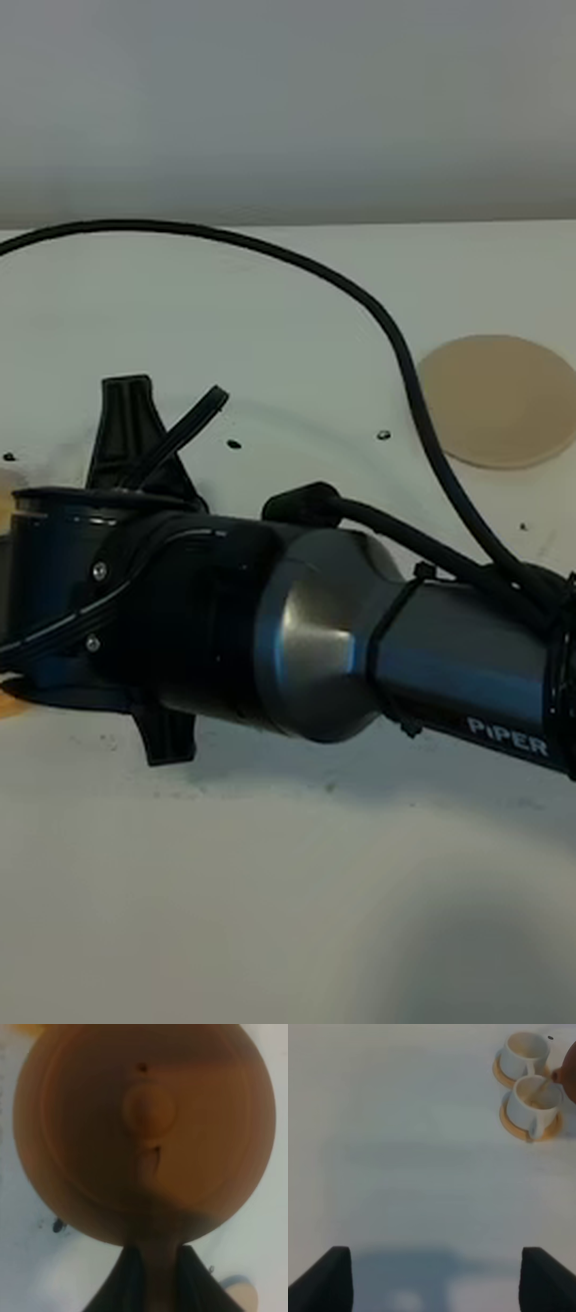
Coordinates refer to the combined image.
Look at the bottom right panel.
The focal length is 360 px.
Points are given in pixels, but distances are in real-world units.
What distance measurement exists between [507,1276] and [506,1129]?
0.555 ft

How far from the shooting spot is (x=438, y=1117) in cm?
42.4

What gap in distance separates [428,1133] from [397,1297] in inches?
7.09

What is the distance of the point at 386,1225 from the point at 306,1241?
0.243ft

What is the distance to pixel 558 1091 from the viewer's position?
40.5 centimetres

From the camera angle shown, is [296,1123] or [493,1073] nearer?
[296,1123]

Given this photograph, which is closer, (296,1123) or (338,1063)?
(296,1123)

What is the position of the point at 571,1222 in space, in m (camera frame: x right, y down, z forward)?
(0.136, 0.053, 0.363)

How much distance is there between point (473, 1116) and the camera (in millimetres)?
429

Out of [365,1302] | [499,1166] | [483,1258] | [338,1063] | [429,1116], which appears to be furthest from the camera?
[338,1063]

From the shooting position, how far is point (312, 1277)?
101mm

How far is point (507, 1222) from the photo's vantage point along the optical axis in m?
0.359

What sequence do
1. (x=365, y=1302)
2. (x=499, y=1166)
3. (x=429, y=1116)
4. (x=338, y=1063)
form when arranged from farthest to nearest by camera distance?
1. (x=338, y=1063)
2. (x=429, y=1116)
3. (x=499, y=1166)
4. (x=365, y=1302)

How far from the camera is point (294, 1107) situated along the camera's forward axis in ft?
1.378

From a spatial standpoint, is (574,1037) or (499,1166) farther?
(574,1037)

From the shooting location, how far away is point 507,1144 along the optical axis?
40.9cm

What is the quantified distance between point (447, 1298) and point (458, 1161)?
0.143m

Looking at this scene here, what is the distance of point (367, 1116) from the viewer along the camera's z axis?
419 millimetres

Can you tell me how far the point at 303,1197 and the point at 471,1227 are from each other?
0.167m

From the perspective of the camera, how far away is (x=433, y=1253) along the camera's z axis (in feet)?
1.110

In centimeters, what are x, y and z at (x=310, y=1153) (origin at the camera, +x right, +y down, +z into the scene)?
(-13.0, -1.6, 38.8)

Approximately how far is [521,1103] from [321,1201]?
23.0cm

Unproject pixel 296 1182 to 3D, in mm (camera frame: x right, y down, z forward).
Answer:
(-137, 15, 369)
